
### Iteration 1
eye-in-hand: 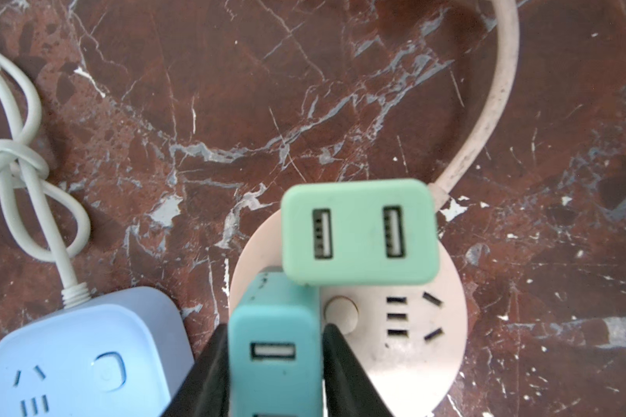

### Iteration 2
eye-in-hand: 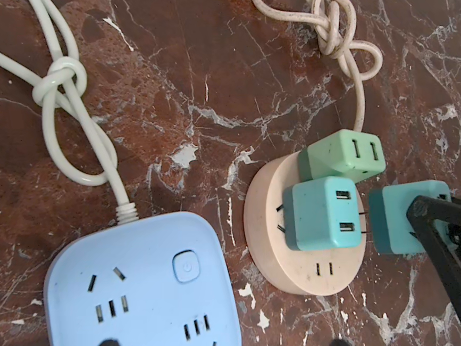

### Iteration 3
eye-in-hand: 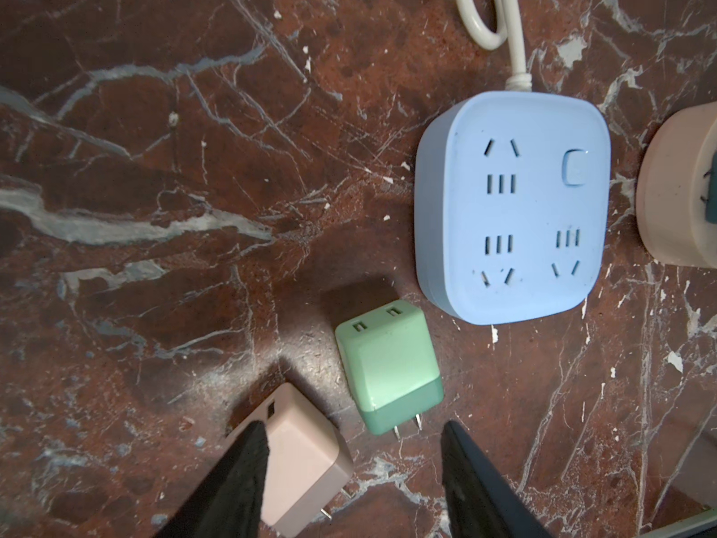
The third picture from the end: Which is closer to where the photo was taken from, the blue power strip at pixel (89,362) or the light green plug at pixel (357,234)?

The light green plug

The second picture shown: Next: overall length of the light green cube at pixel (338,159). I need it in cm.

Approximately 5.6 centimeters

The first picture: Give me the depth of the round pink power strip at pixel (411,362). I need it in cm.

Approximately 10.9 centimeters

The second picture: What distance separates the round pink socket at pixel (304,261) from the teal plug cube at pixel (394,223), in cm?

Approximately 6.4 centimeters

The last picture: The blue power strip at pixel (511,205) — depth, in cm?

Approximately 13.7 centimeters

